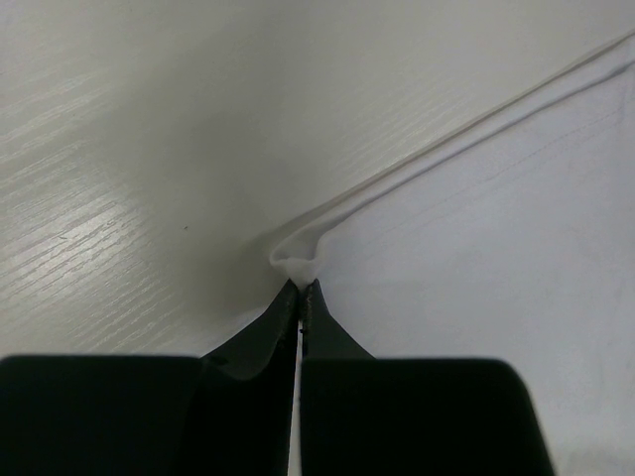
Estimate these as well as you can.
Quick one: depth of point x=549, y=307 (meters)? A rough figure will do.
0.20 m

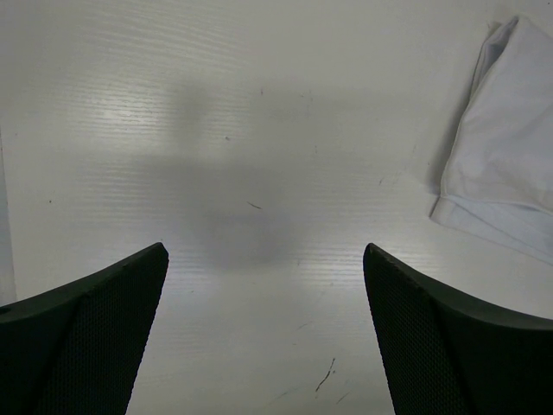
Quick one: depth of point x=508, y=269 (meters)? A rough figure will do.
0.37 m

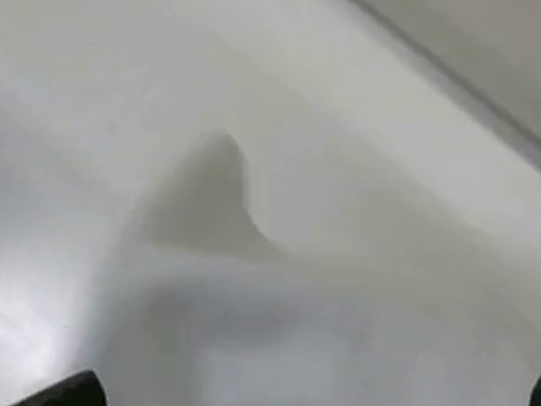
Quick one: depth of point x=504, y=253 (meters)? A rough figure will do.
0.59 m

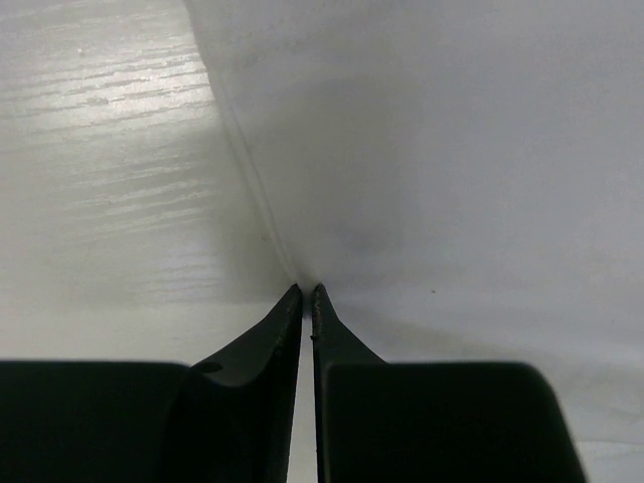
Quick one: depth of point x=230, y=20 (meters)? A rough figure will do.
0.11 m

